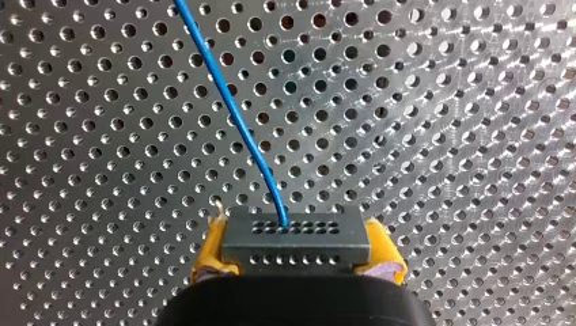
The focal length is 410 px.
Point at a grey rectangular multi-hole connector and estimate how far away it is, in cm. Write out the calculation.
Pixel: (317, 247)
Endpoints: (224, 240), (367, 240)
Apparent span = 367 − 224 = 143 px
Physical span ≈ 4.1 cm
Depth = focal length × physical span ÷ apparent span = 410 × 4.1 ÷ 143 = 11.8 cm
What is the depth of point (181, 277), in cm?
33.2
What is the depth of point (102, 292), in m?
0.341
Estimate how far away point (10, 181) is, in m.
0.302
